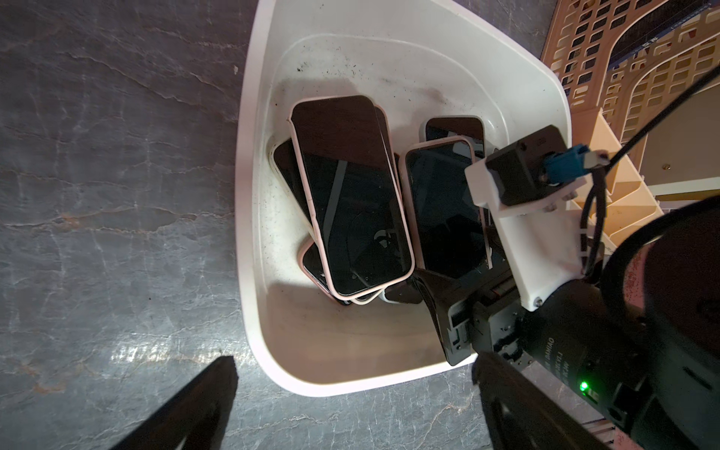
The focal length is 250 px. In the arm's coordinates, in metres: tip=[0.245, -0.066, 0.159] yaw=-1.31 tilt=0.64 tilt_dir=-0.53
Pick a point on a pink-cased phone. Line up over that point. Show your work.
Pink-cased phone: pixel (381, 286)
Where the gripper would land: (280, 279)
Error right in the picture ≈ 0.067 m
Error up in the picture ≈ -0.001 m
Picture right, in the arm's axes = (cos(yaw), sin(yaw)) = (cos(-1.31), sin(-1.31)) = (0.258, -0.966)
Picture up, in the arm's axes = (-sin(yaw), cos(yaw)) = (0.966, 0.258)
Move = error right · picture right + error up · picture up = 0.067 · (0.258, -0.966) + (-0.001) · (0.966, 0.258) = (0.016, -0.065) m
Goal = tip + move = (0.245, -0.066) + (0.016, -0.065) = (0.261, -0.131) m
Length of the move = √(0.016² + (-0.065)²) = 0.067 m
Lined up already (within 0.02 m)? 0.067 ≥ 0.02, so no
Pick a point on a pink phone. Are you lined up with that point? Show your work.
Pink phone: pixel (343, 155)
Where the gripper would land: (280, 279)
Error right in the picture ≈ 0.043 m
Error up in the picture ≈ 0.097 m
Picture right, in the arm's axes = (cos(yaw), sin(yaw)) = (cos(-1.31), sin(-1.31)) = (0.258, -0.966)
Picture up, in the arm's axes = (-sin(yaw), cos(yaw)) = (0.966, 0.258)
Move = error right · picture right + error up · picture up = 0.043 · (0.258, -0.966) + 0.097 · (0.966, 0.258) = (0.105, -0.017) m
Goal = tip + move = (0.245, -0.066) + (0.105, -0.017) = (0.350, -0.083) m
Length of the move = √(0.105² + (-0.017)²) = 0.106 m
Lined up (within 0.02 m)? 0.106 ≥ 0.02, so no
